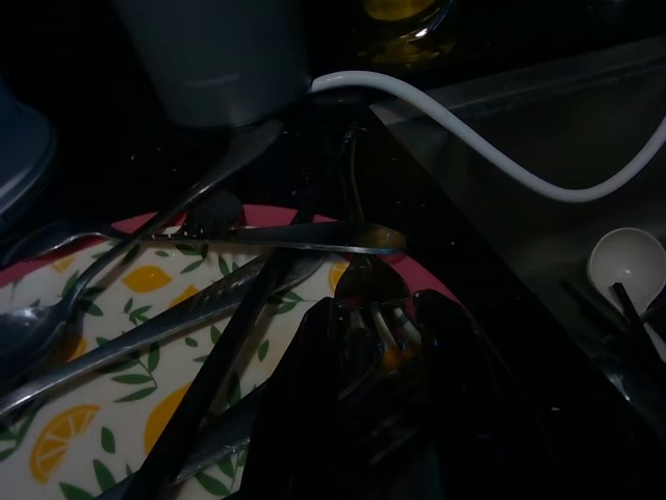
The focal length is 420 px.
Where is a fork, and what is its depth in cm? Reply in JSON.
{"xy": [366, 283], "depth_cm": 13.2}
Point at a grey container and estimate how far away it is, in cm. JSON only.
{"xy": [218, 52], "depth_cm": 24.2}
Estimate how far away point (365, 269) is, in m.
0.137
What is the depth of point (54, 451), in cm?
11.5
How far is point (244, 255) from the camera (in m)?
0.154
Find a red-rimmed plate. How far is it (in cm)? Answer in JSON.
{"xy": [105, 418], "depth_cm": 11.9}
